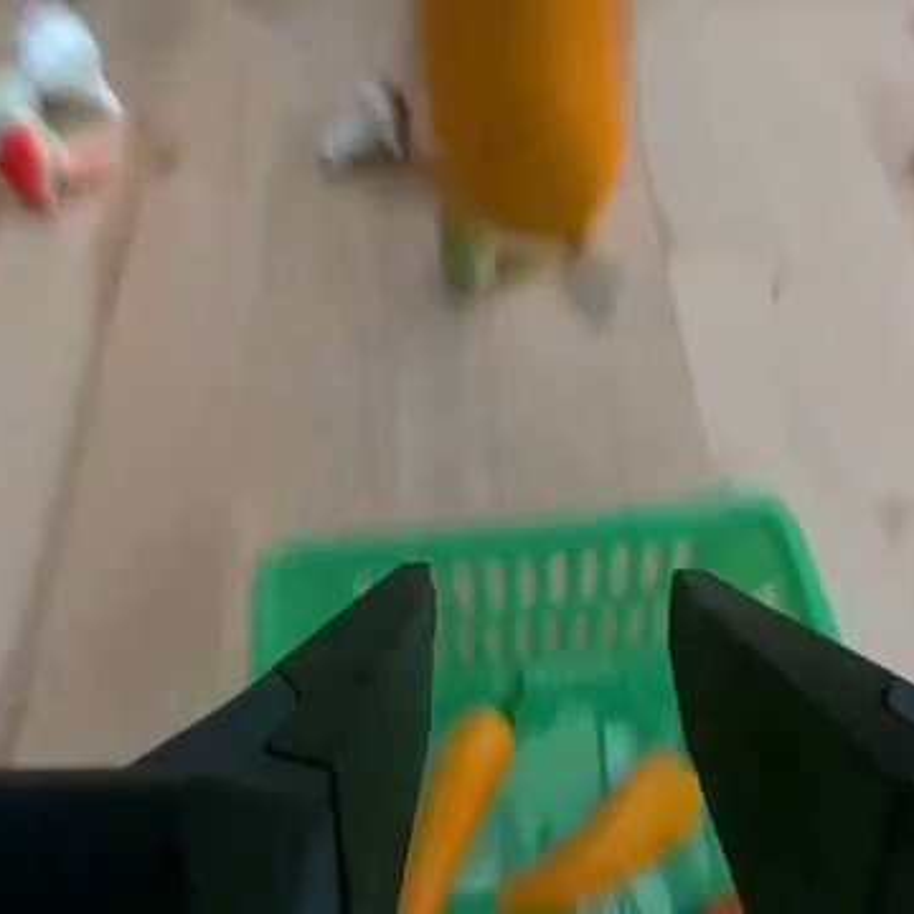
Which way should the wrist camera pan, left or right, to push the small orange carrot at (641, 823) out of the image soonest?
left
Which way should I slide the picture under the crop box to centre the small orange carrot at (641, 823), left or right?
left
